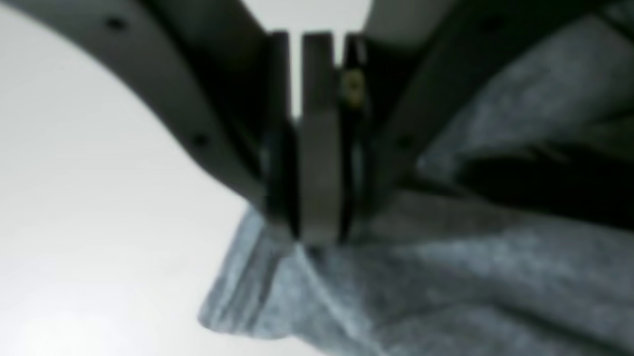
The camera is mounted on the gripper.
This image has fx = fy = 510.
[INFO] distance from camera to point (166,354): 20.5 centimetres
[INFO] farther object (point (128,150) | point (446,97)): point (128,150)
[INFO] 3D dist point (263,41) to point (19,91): 20.5 centimetres
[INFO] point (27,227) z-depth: 22.9 centimetres
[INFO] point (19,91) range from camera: 24.9 centimetres
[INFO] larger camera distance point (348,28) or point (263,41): point (348,28)
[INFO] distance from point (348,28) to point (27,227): 16.8 centimetres
